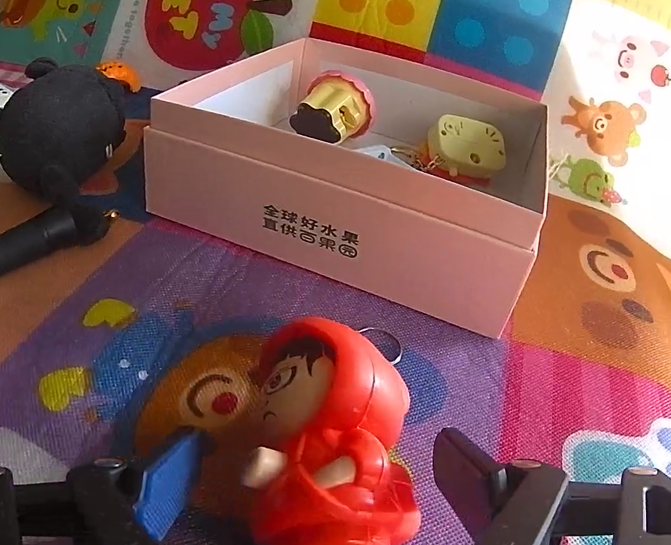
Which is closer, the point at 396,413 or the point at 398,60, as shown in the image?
the point at 396,413

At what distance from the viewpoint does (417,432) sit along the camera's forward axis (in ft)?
0.64

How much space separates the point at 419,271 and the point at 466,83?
0.20m

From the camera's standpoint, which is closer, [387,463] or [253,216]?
[387,463]

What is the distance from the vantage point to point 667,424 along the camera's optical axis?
0.685ft

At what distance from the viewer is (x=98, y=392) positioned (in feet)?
0.61

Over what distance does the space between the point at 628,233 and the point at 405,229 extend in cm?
24.3

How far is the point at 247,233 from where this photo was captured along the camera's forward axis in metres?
0.26

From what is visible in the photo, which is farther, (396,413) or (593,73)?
(593,73)

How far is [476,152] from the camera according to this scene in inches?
13.98

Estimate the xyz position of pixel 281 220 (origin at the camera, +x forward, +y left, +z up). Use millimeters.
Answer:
(250, 25, 25)

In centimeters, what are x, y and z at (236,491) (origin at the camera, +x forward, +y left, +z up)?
(16.4, 3.3, -7.2)

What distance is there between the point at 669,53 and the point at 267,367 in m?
0.41

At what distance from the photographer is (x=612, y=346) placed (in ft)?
0.81

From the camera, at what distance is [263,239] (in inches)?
10.27

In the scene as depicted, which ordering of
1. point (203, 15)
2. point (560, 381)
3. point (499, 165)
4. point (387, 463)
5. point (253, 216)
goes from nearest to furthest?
point (387, 463) < point (560, 381) < point (253, 216) < point (499, 165) < point (203, 15)

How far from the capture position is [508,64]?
38.5 cm

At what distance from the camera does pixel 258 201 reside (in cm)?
25.0

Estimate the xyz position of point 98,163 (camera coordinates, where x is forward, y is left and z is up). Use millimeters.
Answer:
(294, 142, 67)

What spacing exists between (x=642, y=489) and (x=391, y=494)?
60 millimetres

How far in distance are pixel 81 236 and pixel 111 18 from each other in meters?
0.32

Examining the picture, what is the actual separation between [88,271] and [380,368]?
0.17 m

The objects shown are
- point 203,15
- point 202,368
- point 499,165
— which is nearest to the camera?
point 202,368
